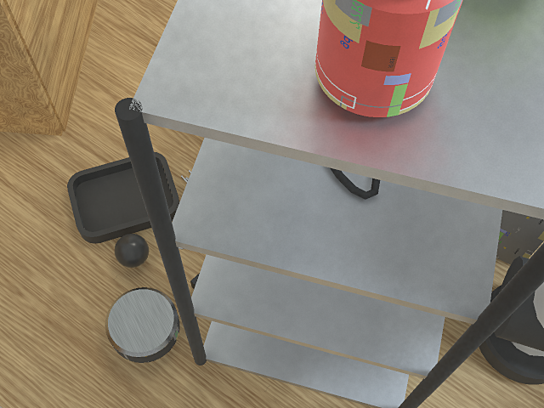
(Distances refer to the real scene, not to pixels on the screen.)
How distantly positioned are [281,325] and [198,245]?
0.591 ft

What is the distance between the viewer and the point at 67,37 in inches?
37.49

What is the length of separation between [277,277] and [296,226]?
16.9 centimetres

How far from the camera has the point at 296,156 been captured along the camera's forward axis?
0.368 meters

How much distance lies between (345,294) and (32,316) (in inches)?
15.94

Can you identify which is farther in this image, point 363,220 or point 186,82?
point 363,220

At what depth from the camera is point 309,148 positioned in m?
0.362

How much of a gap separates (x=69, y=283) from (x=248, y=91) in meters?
0.568

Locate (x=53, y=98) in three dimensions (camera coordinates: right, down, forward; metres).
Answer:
(-0.289, -0.140, 0.912)

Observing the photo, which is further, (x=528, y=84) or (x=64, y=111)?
(x=64, y=111)

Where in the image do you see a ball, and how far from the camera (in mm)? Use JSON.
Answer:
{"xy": [131, 251], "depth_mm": 844}

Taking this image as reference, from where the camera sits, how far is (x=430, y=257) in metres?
0.515

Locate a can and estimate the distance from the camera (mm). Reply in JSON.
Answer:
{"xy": [143, 325], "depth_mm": 806}

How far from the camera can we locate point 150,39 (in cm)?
105.0

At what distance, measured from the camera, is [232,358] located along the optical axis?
815mm

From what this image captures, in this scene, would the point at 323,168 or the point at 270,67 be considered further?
the point at 323,168

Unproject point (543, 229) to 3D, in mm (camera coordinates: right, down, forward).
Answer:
(310, 29, 789)

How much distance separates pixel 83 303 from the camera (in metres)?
0.854

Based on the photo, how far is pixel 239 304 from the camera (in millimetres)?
671
